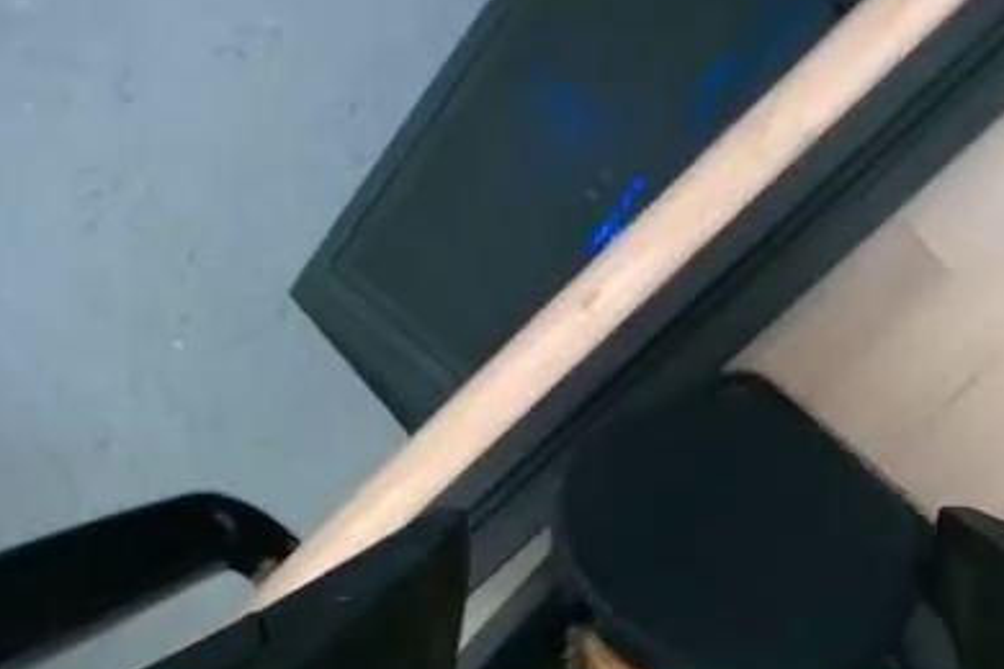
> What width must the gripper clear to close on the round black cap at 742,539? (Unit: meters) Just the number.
0.045
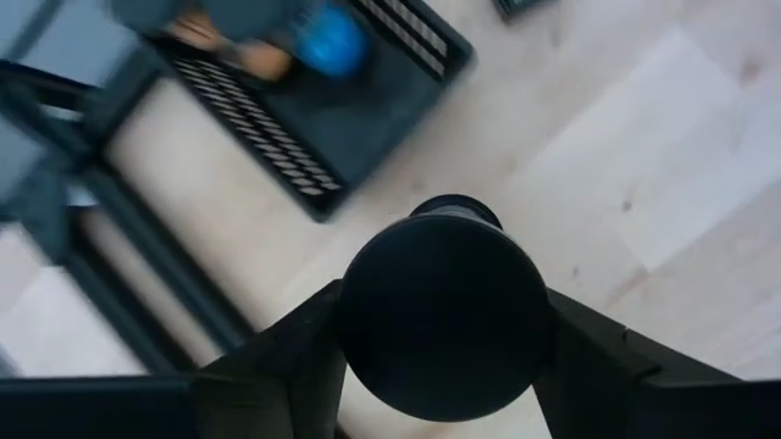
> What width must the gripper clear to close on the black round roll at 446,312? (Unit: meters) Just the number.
0.044
